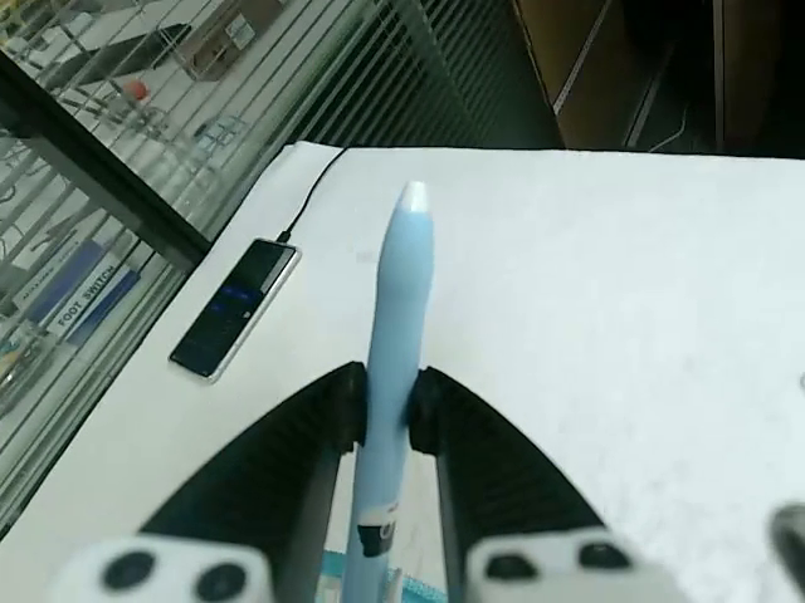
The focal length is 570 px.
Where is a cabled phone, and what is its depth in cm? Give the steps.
Pixel: (237, 308)
Endpoints: (190, 371), (280, 244)
Size in the image = √((280 − 190)² + (371 − 244)²) = 156 px
Physical size ≈ 16.8 cm
Depth = focal length × physical size ÷ size in the image = 570 × 16.8 ÷ 156 = 61.4 cm
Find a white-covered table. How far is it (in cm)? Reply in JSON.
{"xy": [629, 275], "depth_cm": 43.8}
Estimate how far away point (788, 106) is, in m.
0.991
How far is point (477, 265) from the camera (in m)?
0.509
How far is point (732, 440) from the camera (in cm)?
34.5
